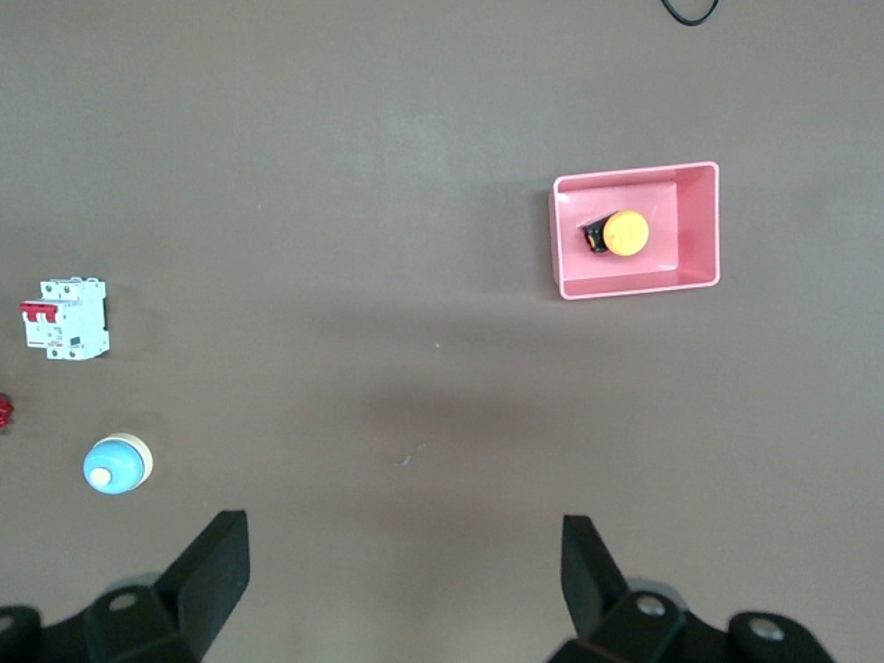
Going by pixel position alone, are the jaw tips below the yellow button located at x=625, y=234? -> yep
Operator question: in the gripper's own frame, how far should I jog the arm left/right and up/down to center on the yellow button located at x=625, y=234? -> right by 16.9 cm, then up by 11.1 cm
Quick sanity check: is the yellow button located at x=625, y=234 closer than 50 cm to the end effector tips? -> yep
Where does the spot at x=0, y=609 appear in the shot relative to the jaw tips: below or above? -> below
